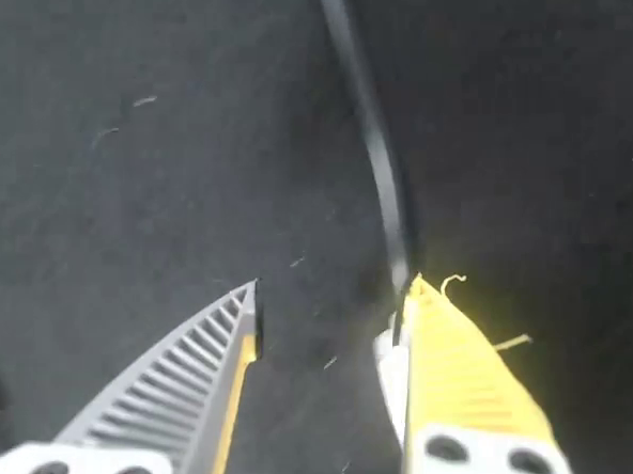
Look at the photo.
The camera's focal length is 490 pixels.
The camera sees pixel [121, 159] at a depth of 15.5 centimetres.
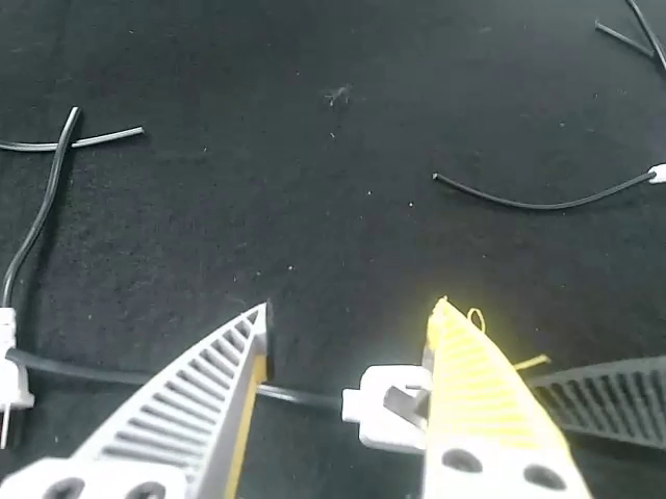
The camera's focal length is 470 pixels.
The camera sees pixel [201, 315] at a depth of 20.9 centimetres.
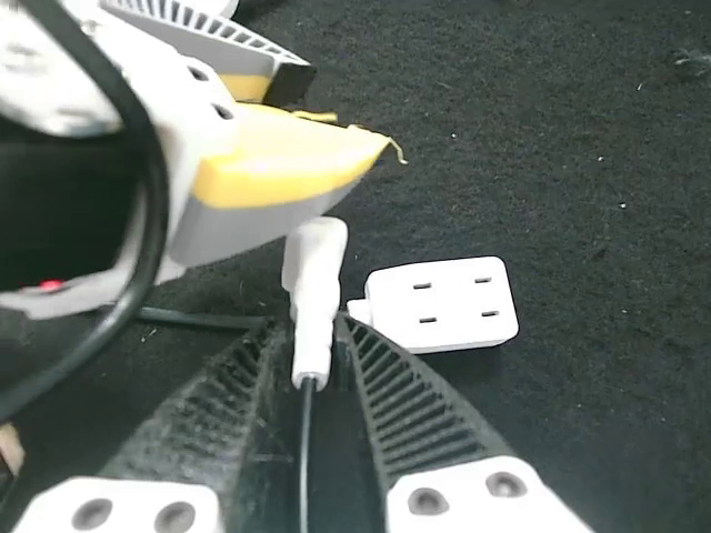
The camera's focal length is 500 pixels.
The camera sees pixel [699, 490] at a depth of 17.1 centimetres.
